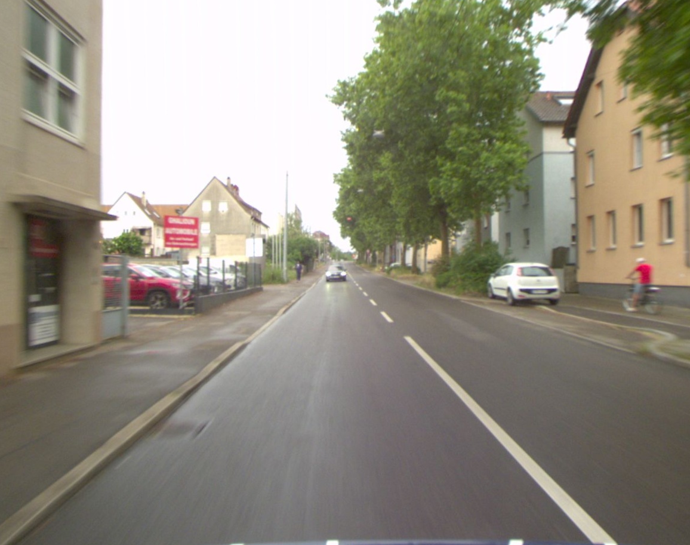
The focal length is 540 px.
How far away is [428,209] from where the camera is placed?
33093 millimetres

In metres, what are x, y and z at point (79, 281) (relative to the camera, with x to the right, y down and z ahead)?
(-4.64, 0.16, 9.38)

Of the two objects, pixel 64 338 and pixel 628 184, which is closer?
pixel 64 338

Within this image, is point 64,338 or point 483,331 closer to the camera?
point 64,338

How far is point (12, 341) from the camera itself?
721 cm

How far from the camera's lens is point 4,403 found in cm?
624

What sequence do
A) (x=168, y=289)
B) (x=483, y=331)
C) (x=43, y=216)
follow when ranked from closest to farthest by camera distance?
(x=43, y=216) → (x=483, y=331) → (x=168, y=289)

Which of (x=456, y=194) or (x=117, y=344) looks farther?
(x=456, y=194)

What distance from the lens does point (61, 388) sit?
23.3 feet

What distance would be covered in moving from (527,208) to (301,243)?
132 feet

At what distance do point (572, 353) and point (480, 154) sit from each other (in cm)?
1469

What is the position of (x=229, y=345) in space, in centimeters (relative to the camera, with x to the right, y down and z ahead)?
(-244, 154, 1138)

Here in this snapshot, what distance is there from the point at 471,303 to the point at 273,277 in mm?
23590

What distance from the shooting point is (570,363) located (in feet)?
28.7

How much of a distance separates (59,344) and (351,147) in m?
27.5

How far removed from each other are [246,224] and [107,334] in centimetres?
5854

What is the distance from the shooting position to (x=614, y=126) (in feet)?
75.3

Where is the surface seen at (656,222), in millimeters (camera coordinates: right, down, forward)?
(11346, -1801, 20025)

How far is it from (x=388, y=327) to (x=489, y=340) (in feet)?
10.7

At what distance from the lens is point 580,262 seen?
86.4ft

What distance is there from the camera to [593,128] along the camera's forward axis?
24.9 metres

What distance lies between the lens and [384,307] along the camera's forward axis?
20.3 metres

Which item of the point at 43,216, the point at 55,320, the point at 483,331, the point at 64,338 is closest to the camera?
the point at 43,216
